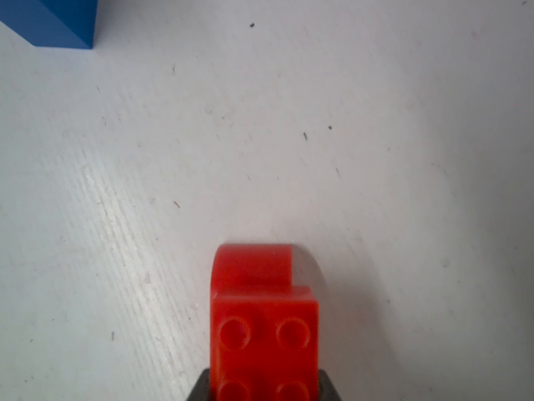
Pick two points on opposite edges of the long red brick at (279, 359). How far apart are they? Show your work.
Physical size ≈ 3.1 cm
Edge pixels: (210, 359), (318, 359)
Size in the image = 318 - 210 = 108 px
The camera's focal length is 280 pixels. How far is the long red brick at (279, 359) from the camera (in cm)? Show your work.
Distance from the camera = focal length * physical size / size in the image = 280 * 3.1 / 108 = 8.0 cm
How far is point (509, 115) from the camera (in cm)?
11.8
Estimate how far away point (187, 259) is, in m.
0.127
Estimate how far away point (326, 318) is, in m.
0.121
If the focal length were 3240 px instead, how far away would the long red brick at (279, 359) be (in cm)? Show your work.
Distance from the camera = focal length * physical size / size in the image = 3240 * 3.1 / 108 = 93.0 cm
